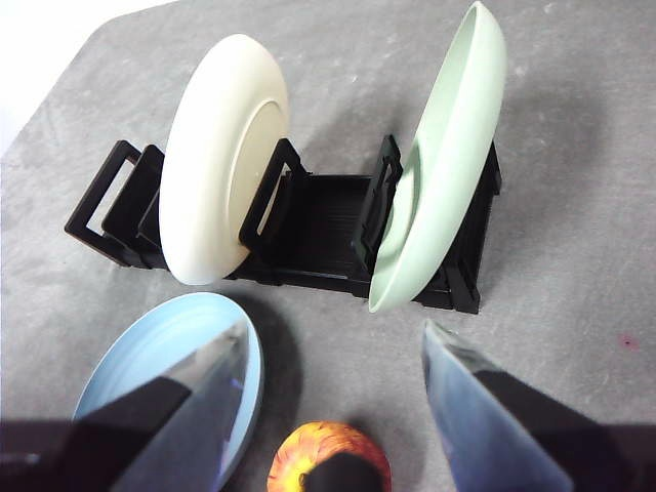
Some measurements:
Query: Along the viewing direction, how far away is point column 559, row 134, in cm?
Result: 38.1 centimetres, roughly.
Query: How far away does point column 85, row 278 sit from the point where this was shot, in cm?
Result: 53.8 centimetres or so.
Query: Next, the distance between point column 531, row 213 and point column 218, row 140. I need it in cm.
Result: About 23.7 centimetres, straight-line.
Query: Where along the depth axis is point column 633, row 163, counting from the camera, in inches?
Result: The depth is 13.5 inches.
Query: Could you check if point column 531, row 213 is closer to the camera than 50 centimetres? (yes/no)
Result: Yes.
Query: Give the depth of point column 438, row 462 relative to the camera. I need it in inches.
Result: Roughly 11.8 inches from the viewpoint.
